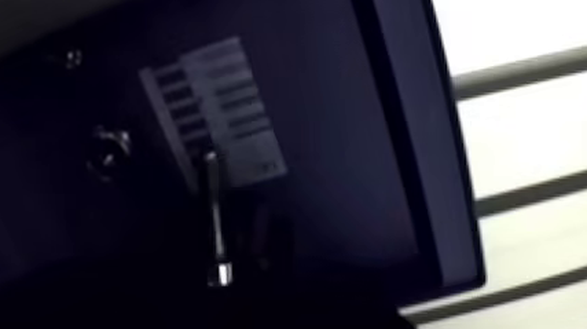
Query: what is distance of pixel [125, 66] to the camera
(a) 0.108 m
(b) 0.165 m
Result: (b)
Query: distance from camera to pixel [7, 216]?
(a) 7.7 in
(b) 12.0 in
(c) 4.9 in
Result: (a)
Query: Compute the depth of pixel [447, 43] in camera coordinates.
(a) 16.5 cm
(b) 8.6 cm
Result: (a)
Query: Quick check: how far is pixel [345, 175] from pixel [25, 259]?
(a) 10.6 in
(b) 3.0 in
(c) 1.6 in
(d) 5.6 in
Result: (d)
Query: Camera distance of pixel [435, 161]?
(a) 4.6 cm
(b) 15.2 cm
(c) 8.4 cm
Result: (b)
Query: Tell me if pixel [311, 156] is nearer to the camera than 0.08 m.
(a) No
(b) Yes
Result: (a)
